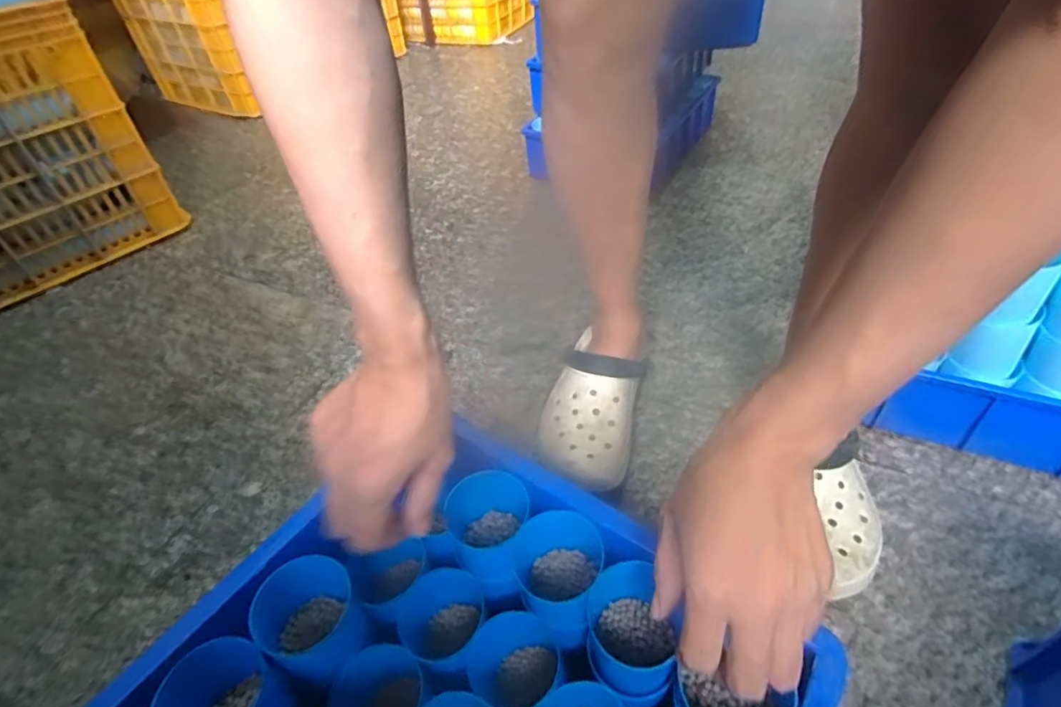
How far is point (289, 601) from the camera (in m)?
0.351
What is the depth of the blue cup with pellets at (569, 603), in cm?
40.0
